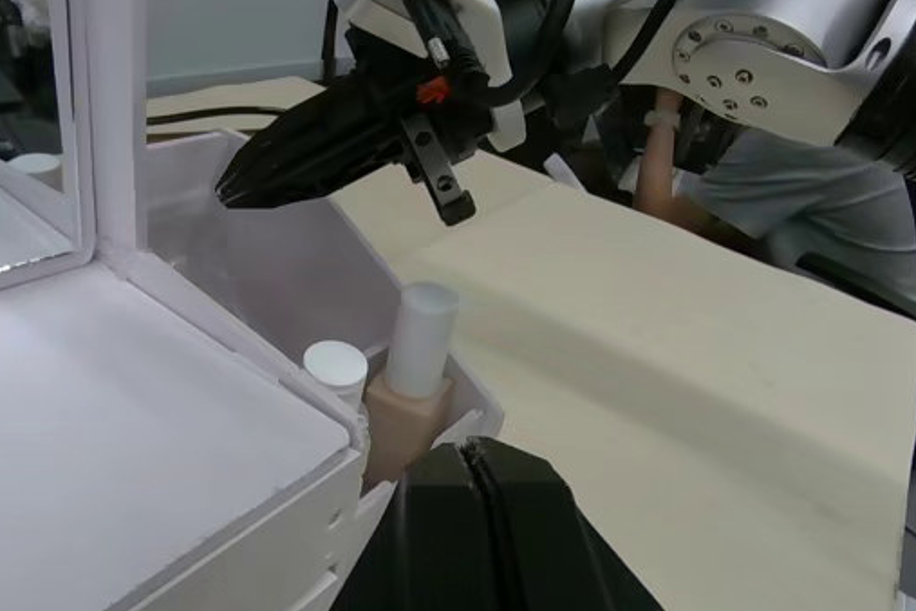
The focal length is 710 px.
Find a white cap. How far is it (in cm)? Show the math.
Location: (420, 351)
Edge pixels: (408, 397), (434, 284)
Apparent size = √((434 - 408)² + (397 - 284)²) = 116 px
Actual size ≈ 5.2 cm
Depth = focal length · actual size / apparent size = 710 · 5.2 / 116 = 31.8 cm
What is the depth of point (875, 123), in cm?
24.8
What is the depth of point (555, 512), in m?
0.074
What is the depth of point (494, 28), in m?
0.234
